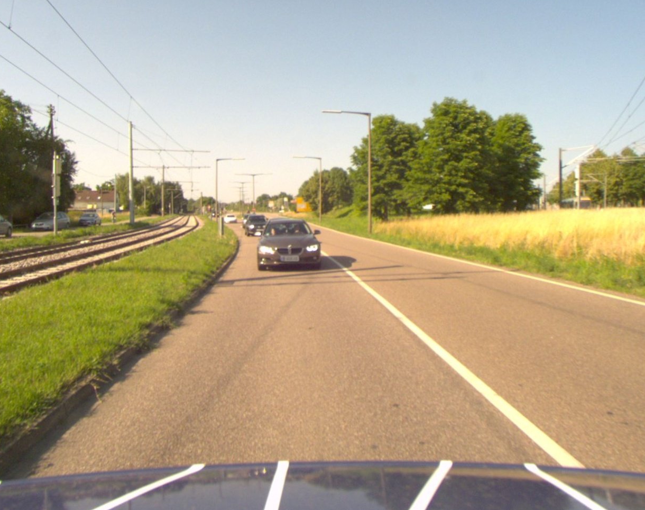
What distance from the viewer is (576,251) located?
12.8m

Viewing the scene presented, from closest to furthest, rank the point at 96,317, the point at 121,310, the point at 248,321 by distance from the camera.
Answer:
the point at 96,317, the point at 121,310, the point at 248,321

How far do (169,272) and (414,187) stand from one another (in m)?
32.8

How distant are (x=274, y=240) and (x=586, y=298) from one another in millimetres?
7865

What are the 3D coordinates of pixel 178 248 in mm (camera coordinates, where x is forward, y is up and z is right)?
(17564, 251, -5433)

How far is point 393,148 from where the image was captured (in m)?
46.7

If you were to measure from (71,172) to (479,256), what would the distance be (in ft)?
143

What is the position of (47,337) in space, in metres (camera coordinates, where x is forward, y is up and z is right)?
(5.46, -0.97, -3.24)

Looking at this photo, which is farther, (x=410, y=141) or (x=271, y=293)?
(x=410, y=141)

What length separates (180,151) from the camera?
45524mm

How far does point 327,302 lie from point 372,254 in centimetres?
966

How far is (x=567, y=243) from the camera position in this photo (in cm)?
1345

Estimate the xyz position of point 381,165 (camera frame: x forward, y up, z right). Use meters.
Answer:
(48.17, 8.96, 5.63)

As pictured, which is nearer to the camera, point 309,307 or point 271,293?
point 309,307

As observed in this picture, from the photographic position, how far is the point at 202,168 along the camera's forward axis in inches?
1816

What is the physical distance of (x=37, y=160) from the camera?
136 feet

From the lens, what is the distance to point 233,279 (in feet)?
42.1

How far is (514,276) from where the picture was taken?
1176 cm

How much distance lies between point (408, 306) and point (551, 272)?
4957mm

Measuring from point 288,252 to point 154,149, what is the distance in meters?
37.0

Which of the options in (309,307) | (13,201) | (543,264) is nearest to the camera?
(309,307)

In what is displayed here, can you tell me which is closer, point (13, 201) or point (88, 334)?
point (88, 334)

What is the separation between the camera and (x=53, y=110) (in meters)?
43.5
